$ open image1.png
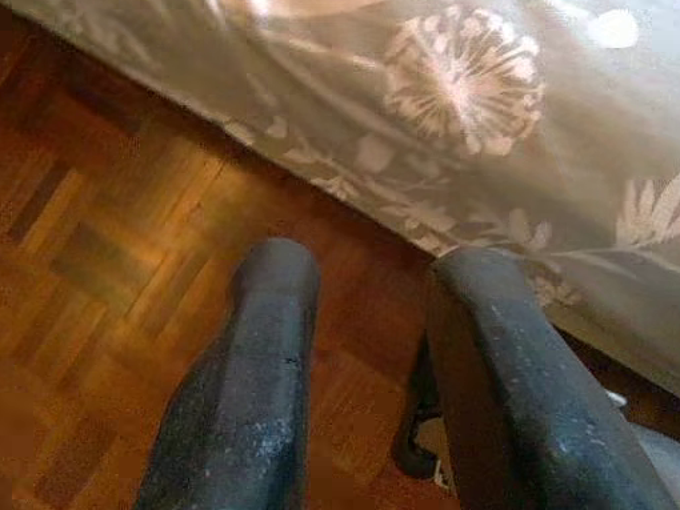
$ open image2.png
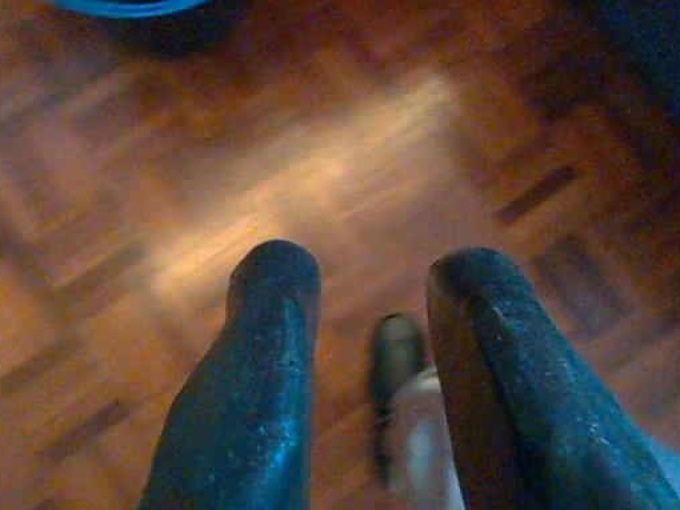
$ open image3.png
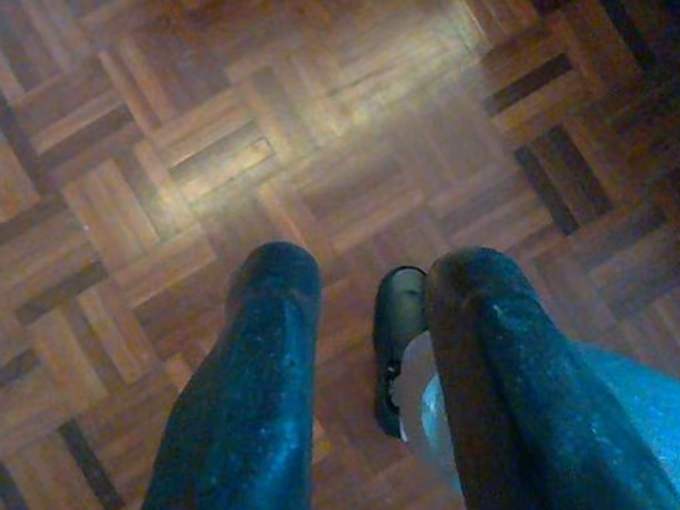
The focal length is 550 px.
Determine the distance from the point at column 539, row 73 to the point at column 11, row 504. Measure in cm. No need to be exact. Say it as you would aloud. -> eighty-four centimetres
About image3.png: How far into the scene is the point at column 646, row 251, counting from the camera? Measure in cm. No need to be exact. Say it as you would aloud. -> sixty-seven centimetres
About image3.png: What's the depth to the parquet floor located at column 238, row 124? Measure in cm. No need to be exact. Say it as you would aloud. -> sixty-six centimetres
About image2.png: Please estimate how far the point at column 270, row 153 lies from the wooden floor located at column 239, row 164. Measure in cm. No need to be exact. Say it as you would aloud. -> four centimetres
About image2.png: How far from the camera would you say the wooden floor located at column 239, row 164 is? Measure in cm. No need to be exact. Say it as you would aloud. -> sixty-seven centimetres
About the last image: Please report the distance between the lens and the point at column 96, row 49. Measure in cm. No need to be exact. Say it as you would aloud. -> sixty-six centimetres
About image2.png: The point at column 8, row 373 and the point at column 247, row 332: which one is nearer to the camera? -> the point at column 247, row 332
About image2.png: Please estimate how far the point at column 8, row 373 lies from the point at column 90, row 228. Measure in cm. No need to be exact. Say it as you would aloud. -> nineteen centimetres
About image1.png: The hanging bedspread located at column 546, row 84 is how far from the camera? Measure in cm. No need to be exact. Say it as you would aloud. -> twenty-six centimetres
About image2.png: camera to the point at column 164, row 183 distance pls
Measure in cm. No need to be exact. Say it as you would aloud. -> sixty-six centimetres
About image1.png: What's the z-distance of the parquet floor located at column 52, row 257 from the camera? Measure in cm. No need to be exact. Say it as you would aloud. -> seventy-one centimetres
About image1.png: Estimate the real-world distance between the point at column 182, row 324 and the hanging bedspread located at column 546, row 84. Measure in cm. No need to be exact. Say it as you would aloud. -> fifty-seven centimetres
